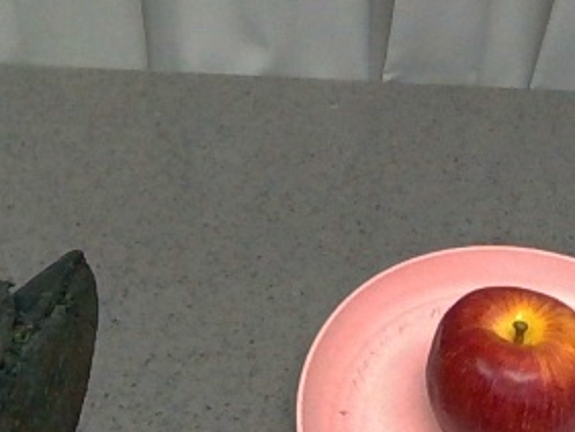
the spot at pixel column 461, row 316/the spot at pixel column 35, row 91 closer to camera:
the spot at pixel column 461, row 316
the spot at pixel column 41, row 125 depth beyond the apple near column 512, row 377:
286 mm
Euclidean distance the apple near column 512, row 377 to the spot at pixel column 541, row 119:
350 mm
